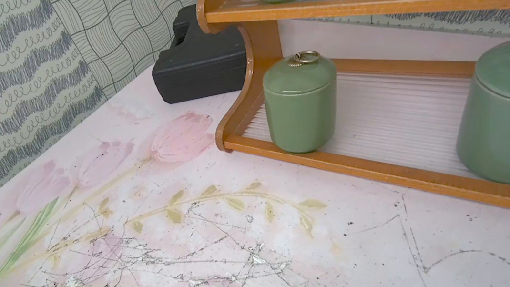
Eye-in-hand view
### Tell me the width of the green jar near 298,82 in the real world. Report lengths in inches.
~2.8 inches

